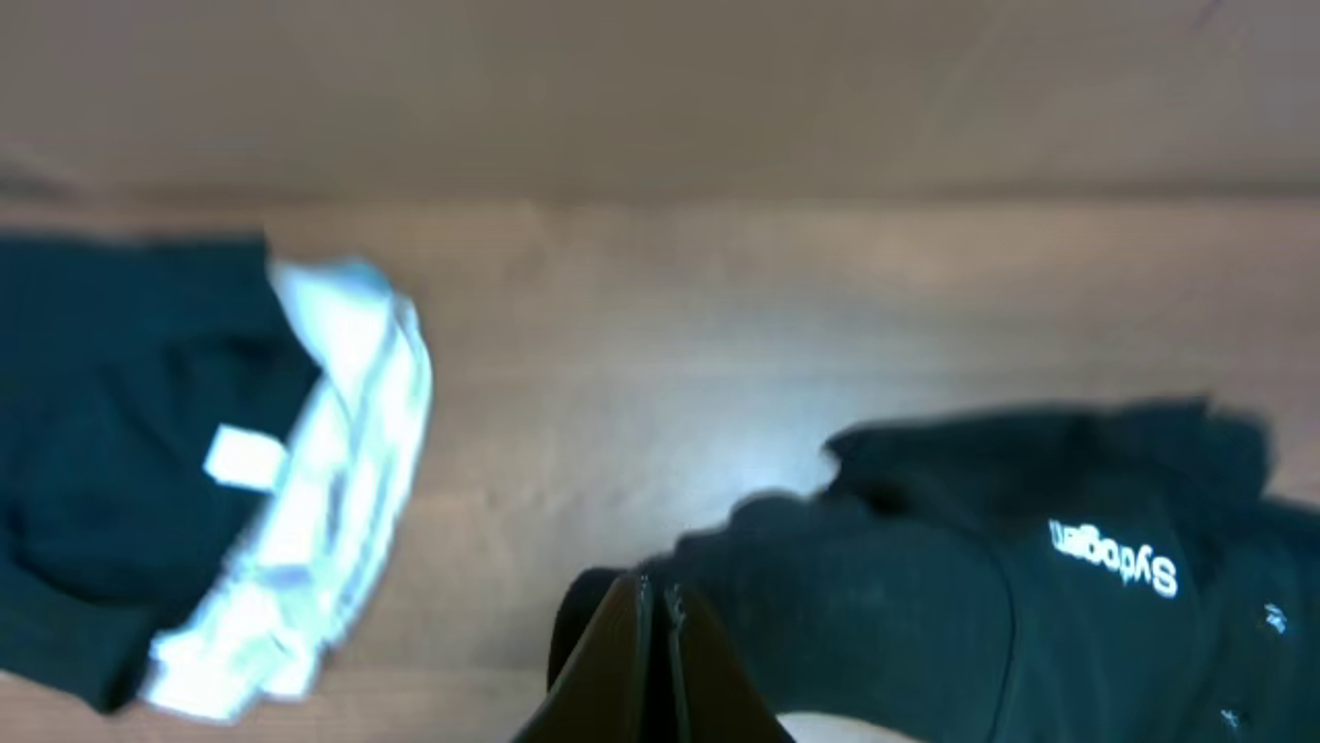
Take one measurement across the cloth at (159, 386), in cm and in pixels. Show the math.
Actual size ≈ 23.0 cm
Opposite edges: (159, 240), (159, 630)
Apparent size = 630 − 240 = 390 px
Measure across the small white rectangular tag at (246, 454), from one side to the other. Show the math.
Actual size ≈ 3.1 cm
Opposite edges: (239, 486), (252, 432)
Apparent size = √((252 − 239)² + (486 − 432)²) = 56 px
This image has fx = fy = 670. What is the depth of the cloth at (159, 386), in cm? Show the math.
Distance from the camera = focal length × actual size / apparent size = 670 × 23.0 / 390 = 39.5 cm
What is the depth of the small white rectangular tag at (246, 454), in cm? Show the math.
Distance from the camera = focal length × actual size / apparent size = 670 × 3.1 / 56 = 37.1 cm
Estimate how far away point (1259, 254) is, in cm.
57.6
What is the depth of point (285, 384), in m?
0.413
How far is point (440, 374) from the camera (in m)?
0.526
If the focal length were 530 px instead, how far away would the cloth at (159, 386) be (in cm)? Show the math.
Distance from the camera = focal length × actual size / apparent size = 530 × 23.0 / 390 = 31.3 cm
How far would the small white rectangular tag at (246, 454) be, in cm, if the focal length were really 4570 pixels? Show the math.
Distance from the camera = focal length × actual size / apparent size = 4570 × 3.1 / 56 = 253.0 cm
